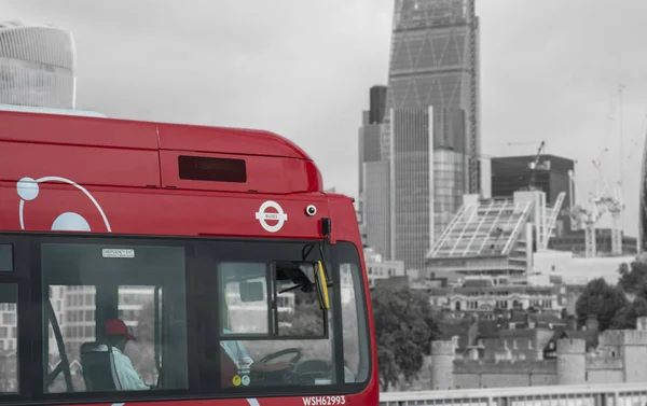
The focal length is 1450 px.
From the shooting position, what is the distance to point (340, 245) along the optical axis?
12.2 m

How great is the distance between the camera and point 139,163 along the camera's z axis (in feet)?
37.4

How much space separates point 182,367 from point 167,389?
20cm

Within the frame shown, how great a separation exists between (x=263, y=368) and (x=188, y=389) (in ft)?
2.31

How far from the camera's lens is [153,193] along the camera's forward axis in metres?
11.4

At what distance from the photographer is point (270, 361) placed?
1157 centimetres

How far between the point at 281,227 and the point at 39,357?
7.88 feet

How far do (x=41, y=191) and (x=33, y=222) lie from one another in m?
0.26

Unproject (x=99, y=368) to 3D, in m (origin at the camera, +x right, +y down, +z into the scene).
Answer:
(-1.67, 1.24, 10.84)

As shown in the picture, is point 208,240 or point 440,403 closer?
point 208,240

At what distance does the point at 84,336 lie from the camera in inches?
424

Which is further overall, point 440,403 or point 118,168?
point 440,403

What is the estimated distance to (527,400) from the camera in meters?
19.1

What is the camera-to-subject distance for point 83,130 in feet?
36.8

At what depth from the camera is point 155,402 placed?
1100 centimetres

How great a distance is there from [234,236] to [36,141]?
1775mm

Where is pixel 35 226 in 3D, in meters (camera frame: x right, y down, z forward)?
(-2.14, 0.18, 10.76)

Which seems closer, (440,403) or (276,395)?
(276,395)

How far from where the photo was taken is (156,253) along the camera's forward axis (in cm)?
1123

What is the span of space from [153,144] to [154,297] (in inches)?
49.1

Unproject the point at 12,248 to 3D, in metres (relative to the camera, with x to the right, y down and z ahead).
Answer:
(-2.28, 0.33, 10.62)
